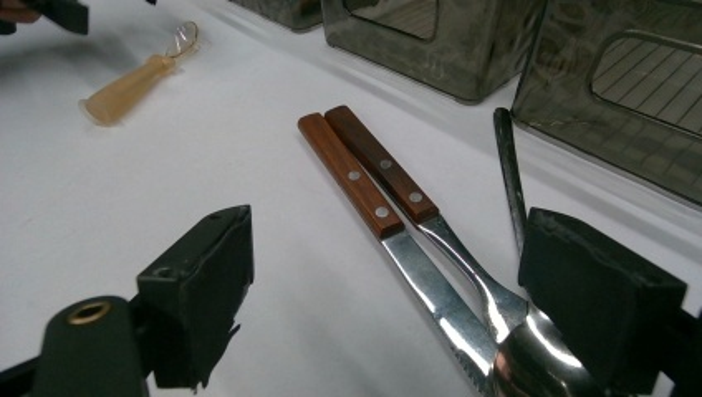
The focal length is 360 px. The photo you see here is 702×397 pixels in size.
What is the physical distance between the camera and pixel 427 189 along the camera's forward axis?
0.18m

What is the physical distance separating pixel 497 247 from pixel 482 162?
5.4cm

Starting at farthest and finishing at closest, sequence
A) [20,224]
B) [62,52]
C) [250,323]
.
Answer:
[62,52]
[20,224]
[250,323]

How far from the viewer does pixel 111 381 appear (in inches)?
1.79

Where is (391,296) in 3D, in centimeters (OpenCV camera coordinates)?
(1.6, 3.9, 14.1)

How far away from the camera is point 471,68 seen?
210mm

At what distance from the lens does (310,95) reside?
249 mm

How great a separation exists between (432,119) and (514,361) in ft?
0.48

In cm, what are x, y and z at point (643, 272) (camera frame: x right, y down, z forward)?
(5.2, 1.3, 6.4)

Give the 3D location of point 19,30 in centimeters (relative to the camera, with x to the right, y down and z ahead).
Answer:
(-35.6, -18.0, 38.5)

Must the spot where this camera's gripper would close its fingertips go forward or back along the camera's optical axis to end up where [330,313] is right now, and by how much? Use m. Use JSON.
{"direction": "forward", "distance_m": 0.027}

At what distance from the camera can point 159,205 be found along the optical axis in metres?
0.19

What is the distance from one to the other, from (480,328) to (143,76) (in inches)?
11.09

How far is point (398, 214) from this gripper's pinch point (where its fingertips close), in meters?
0.06

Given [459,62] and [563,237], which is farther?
[459,62]

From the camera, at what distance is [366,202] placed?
0.17 metres

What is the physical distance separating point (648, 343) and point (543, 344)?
0.04 m

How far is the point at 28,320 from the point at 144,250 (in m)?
0.05

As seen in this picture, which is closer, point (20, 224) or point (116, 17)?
point (20, 224)

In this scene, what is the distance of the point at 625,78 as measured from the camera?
7.07 inches

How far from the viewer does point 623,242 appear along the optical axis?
15.1 cm

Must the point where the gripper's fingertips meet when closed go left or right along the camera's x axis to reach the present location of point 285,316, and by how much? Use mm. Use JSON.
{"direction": "left", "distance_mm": 34}

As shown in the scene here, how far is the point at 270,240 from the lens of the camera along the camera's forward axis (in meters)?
0.17

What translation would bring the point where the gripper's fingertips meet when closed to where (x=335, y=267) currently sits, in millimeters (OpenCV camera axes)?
(-15, 23, 41)

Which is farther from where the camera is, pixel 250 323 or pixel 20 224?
pixel 20 224

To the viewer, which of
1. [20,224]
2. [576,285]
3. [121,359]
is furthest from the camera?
[20,224]

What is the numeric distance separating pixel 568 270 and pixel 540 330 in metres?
0.03
